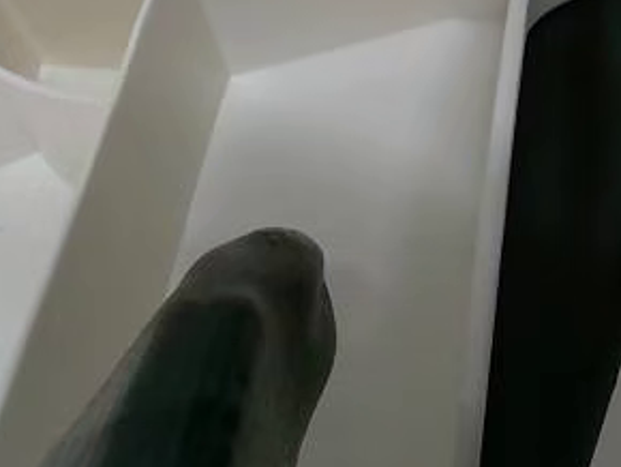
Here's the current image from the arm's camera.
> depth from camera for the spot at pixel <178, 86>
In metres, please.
Approx. 0.179 metres.
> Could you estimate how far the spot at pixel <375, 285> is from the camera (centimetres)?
Approx. 15.9 centimetres.
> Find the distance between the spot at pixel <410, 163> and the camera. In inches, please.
Approx. 7.1 inches.
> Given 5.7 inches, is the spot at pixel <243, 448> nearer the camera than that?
Yes.
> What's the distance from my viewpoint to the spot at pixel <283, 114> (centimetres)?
Approx. 18.9 centimetres.
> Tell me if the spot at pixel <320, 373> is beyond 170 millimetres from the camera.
No.
